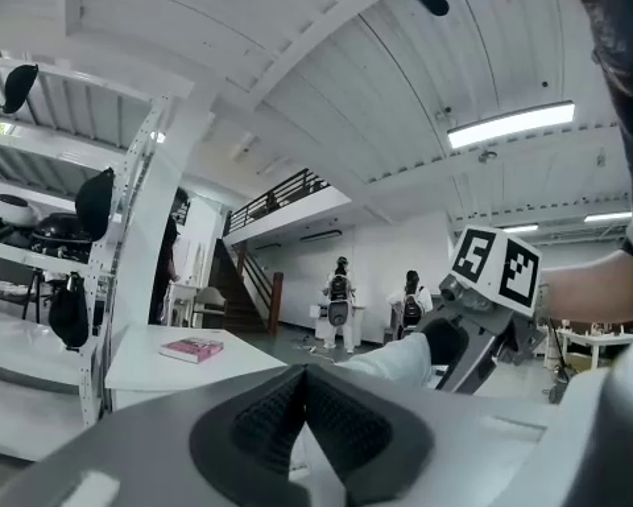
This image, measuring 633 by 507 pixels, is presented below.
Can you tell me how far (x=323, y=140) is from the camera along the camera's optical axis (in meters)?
2.31

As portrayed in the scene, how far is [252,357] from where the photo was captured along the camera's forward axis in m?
0.76

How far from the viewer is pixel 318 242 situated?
17.007ft

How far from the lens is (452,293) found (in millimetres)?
195

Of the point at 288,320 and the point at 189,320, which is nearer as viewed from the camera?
the point at 189,320

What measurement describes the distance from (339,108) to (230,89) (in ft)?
3.58

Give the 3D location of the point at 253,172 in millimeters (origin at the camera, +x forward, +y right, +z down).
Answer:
(5972, -1960, -2608)

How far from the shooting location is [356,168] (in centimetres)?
277.9

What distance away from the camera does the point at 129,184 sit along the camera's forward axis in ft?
2.54

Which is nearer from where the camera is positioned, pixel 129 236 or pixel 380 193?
pixel 129 236

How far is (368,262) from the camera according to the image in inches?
165.02

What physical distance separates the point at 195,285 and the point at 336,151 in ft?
9.84

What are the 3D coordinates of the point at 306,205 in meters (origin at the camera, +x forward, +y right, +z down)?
(4.063, -0.199, -0.996)

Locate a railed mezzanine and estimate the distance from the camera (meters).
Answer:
(282, 192), 5.251 meters

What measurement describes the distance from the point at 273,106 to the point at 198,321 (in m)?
3.20

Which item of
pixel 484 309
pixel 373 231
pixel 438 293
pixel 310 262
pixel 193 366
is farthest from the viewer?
pixel 310 262

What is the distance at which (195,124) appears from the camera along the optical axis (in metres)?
1.25

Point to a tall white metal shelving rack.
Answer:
(96, 276)

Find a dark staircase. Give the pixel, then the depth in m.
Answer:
(236,308), 3.896 m

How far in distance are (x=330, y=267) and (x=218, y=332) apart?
3.77 meters
